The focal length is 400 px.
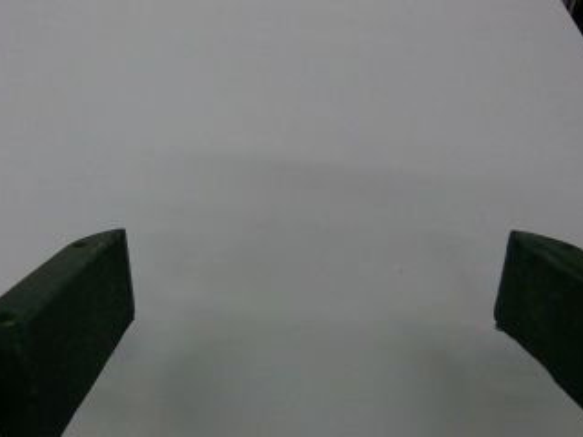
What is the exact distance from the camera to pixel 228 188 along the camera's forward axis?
14.3 cm

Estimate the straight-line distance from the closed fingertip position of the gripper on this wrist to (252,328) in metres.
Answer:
0.028

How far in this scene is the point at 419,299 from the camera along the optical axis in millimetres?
122

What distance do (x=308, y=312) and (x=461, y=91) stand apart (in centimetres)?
13.1

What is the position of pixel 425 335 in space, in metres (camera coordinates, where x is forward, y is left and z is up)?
(0.115, -0.039, -0.034)

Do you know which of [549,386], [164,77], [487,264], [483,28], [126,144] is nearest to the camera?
[549,386]

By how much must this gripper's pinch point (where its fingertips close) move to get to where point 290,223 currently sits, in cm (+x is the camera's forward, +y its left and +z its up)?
(2.3, 0.5, 0.7)

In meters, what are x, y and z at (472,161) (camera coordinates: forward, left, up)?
(0.158, -0.071, 0.023)

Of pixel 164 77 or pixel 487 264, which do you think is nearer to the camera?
pixel 487 264

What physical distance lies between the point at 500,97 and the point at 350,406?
15.3 centimetres

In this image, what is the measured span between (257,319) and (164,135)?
8.6 centimetres

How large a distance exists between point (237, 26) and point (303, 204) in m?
0.123

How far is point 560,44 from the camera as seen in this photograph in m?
0.211

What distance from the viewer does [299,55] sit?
195 millimetres

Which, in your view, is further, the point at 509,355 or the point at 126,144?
the point at 126,144

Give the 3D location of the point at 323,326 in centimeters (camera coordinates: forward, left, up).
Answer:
(11.5, -0.9, -3.1)

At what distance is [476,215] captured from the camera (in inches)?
5.57

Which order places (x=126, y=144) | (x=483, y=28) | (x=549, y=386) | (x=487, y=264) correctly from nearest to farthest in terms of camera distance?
(x=549, y=386) < (x=487, y=264) < (x=126, y=144) < (x=483, y=28)

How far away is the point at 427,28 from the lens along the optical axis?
21.5 centimetres

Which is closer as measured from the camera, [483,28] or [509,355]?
[509,355]

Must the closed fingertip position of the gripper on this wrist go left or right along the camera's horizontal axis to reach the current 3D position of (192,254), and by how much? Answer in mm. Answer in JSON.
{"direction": "left", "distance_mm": 37}

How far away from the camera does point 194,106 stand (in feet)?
0.554

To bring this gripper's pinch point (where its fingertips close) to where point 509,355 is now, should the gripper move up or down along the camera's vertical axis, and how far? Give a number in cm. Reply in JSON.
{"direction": "down", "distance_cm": 3.0}

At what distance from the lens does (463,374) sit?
10.9 centimetres

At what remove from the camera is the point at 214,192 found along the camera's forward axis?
14.1 cm

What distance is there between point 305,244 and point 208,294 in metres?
0.035

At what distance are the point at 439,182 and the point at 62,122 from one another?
152 millimetres
